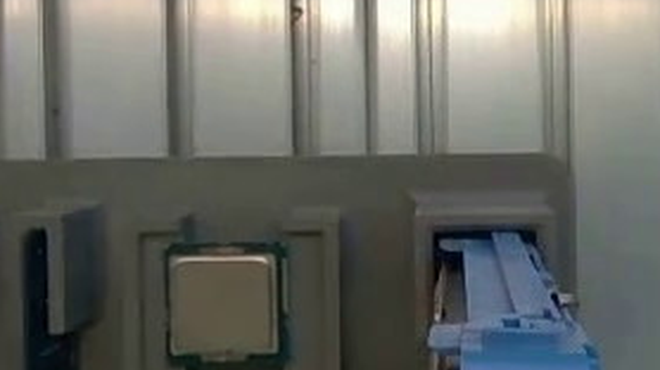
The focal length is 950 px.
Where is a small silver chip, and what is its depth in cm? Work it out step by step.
Position in the image: (224, 288)
Edge pixels: (224, 247), (224, 359)
Size in the image = 359 − 247 = 112 px
Real size ≈ 3.3 cm
Distance from the camera = focal length × real size ÷ size in the image = 950 × 3.3 ÷ 112 = 28.0 cm
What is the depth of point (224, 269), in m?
0.279
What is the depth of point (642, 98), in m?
0.300
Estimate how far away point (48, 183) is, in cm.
29.2
